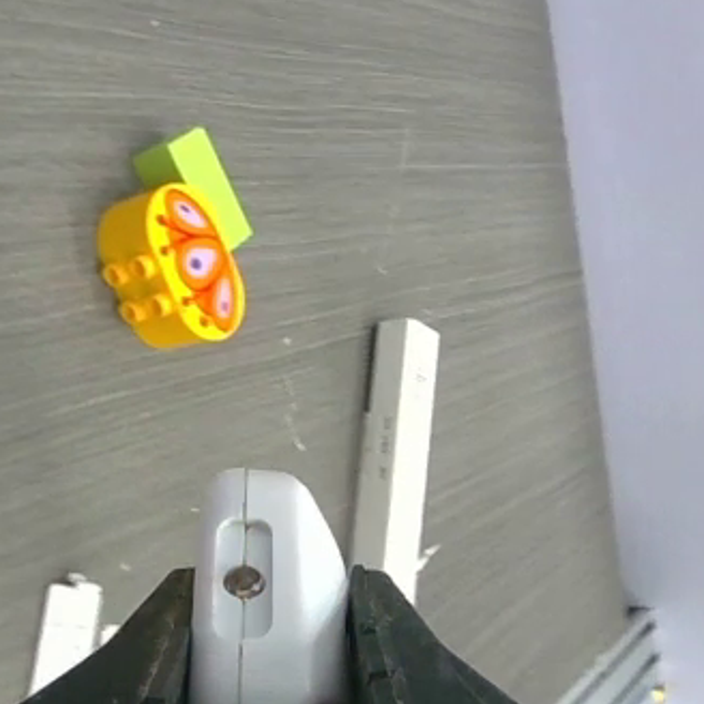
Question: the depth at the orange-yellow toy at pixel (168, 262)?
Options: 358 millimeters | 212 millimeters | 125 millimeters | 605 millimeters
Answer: 358 millimeters

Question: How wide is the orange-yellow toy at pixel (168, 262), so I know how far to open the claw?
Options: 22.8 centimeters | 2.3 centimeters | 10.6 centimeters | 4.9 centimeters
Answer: 4.9 centimeters

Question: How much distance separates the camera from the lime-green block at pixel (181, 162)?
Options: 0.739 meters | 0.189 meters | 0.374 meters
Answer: 0.374 meters

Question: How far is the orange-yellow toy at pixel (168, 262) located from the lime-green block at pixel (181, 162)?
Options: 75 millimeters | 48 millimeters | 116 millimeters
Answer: 48 millimeters

